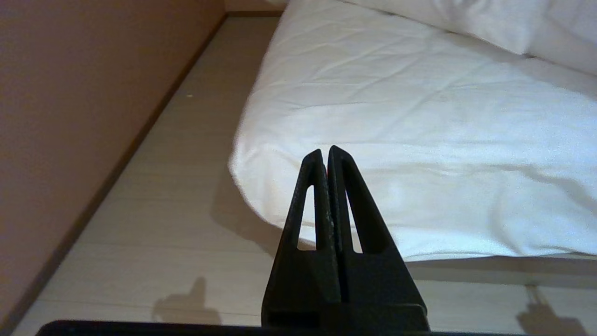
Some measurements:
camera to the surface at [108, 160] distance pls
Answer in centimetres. Around 119 cm.
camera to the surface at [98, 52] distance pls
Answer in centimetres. Around 111 cm.
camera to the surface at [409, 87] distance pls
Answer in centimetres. Around 58 cm.
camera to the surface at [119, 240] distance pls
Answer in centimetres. Around 103 cm.
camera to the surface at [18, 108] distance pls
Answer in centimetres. Around 84 cm.
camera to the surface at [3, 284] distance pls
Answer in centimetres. Around 82 cm.
